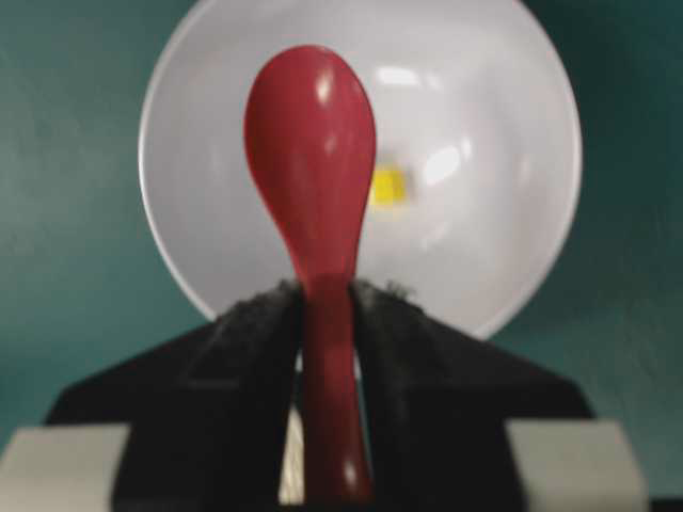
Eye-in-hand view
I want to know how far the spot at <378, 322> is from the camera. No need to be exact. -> 5 inches
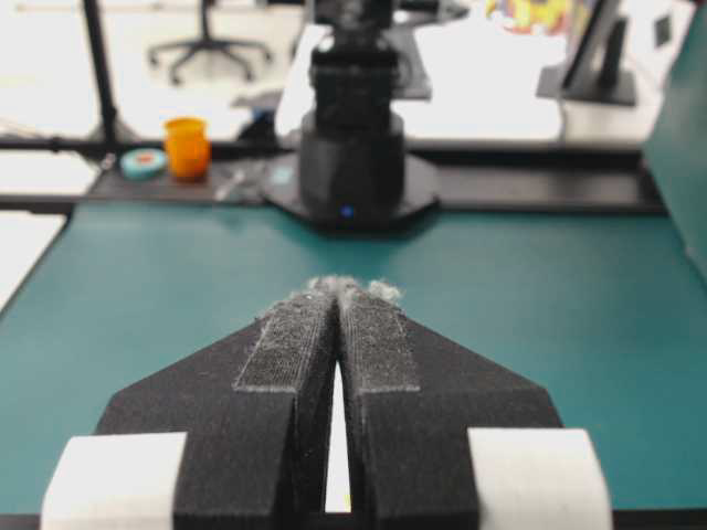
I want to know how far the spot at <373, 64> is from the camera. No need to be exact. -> 29 inches
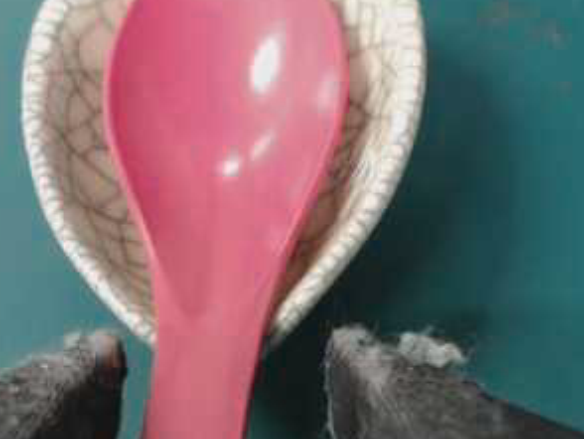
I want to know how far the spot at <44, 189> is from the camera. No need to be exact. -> 8 inches
